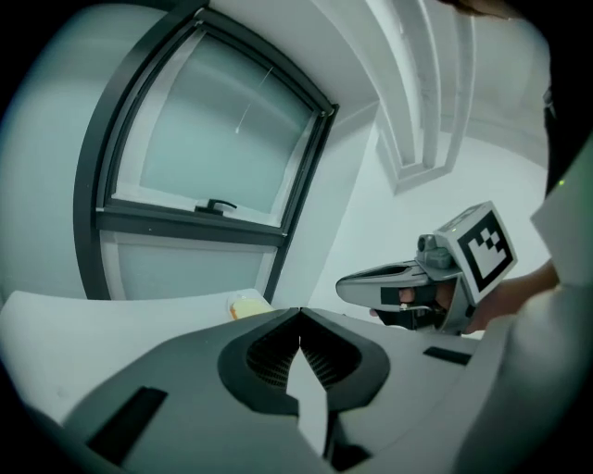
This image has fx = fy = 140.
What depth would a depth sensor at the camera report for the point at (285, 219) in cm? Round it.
77 cm

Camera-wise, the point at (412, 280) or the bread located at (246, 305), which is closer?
The point at (412, 280)

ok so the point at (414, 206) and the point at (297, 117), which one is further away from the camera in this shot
The point at (414, 206)

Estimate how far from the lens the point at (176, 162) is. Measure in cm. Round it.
38 cm

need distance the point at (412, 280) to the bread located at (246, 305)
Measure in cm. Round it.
41 cm

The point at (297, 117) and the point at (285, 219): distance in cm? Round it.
57 cm

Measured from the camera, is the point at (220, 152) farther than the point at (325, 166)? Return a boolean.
False

